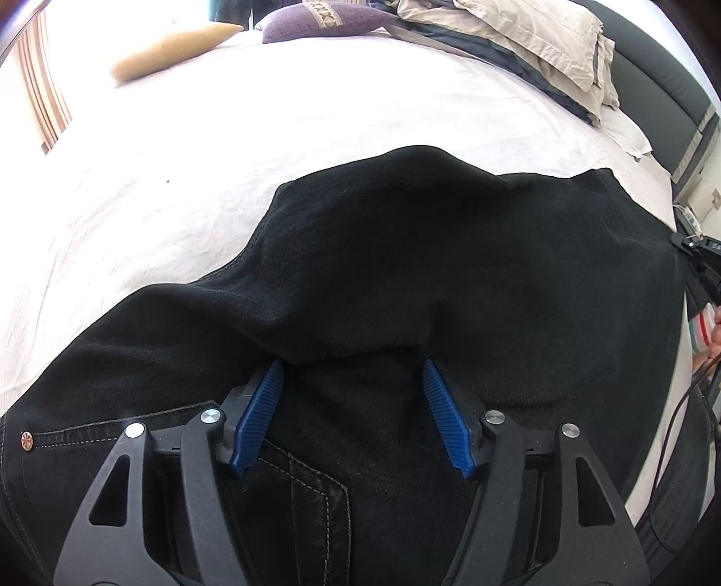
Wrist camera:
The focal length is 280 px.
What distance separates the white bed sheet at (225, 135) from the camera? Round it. 22 cm.
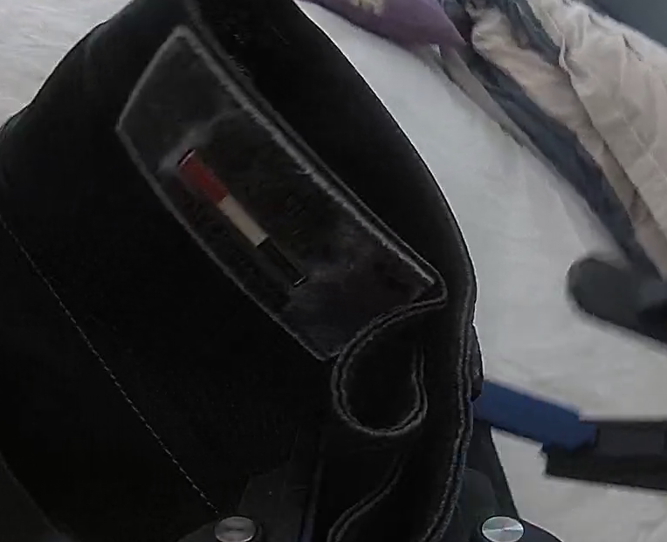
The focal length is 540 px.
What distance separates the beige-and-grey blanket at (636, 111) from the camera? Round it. 91 cm.
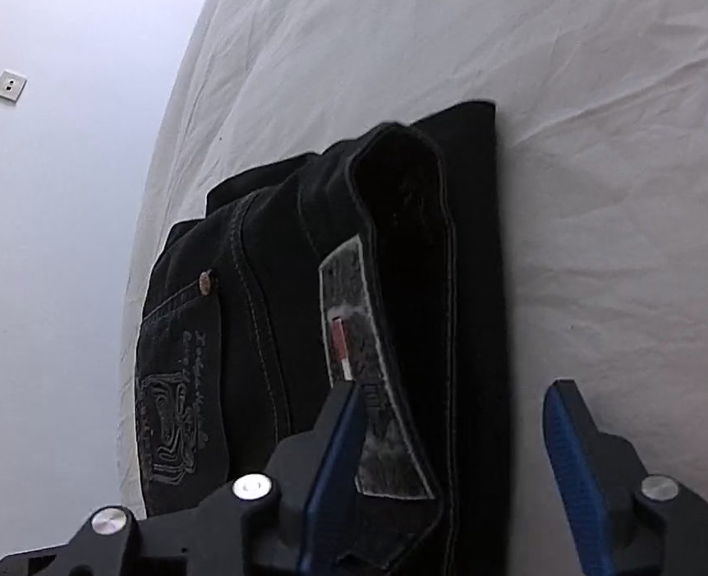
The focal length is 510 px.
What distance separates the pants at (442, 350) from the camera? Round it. 15 cm.
